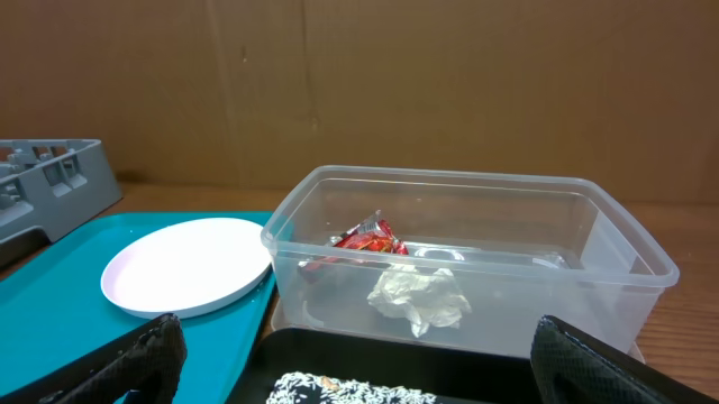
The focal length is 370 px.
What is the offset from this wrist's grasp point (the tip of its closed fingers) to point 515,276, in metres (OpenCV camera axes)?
(0.113, 0.019, 0.164)

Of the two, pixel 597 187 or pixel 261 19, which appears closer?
pixel 597 187

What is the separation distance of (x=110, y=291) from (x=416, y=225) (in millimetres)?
344

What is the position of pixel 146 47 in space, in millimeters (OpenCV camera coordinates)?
(-339, -247, 584)

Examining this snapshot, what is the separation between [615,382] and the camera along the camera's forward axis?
6.5 centimetres

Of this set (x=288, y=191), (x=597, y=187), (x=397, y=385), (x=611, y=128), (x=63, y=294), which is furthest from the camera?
(x=288, y=191)

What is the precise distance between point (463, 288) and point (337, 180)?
0.700 feet

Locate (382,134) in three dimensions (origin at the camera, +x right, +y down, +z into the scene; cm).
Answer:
(4.3, -10.8, 59.1)

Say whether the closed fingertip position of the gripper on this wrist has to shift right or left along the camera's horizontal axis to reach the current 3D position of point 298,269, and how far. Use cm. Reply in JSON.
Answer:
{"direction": "left", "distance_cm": 4.8}

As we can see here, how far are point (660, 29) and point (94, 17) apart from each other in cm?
82.2

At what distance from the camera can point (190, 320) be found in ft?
1.165

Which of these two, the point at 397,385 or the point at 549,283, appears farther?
the point at 397,385

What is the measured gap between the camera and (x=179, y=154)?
0.664m

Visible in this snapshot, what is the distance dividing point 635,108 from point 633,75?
4.7 cm

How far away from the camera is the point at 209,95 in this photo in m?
0.605

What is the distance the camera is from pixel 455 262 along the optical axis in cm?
26.9

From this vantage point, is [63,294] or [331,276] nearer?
[331,276]

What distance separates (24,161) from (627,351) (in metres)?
0.867

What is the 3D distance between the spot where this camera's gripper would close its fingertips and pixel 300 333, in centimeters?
20.8

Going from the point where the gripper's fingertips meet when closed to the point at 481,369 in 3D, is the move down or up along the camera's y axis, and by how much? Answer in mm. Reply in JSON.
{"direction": "down", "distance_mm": 86}

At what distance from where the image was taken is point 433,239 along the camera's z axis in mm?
464

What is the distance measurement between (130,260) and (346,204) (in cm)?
26.1

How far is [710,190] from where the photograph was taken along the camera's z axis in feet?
1.804

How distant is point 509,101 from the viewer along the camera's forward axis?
53.9 cm

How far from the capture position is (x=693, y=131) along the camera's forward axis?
0.518m

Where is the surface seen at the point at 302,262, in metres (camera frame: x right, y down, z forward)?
(-0.044, 0.051, 0.301)

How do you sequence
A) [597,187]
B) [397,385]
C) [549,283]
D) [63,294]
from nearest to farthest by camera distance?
[549,283], [397,385], [597,187], [63,294]
